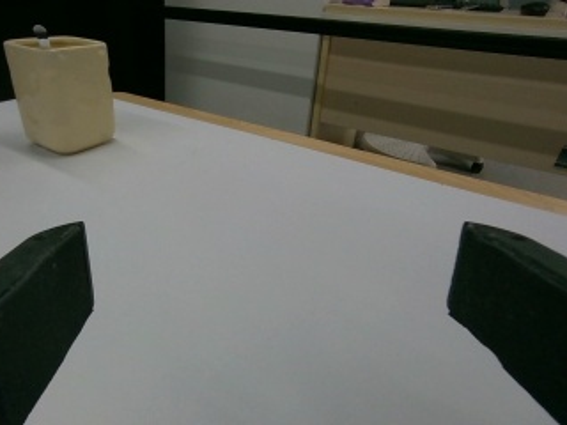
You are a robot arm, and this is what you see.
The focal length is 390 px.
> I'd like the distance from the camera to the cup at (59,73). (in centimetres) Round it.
The camera is 37cm from the cup at (59,73).
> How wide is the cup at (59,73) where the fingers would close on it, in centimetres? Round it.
It measures about 10cm.
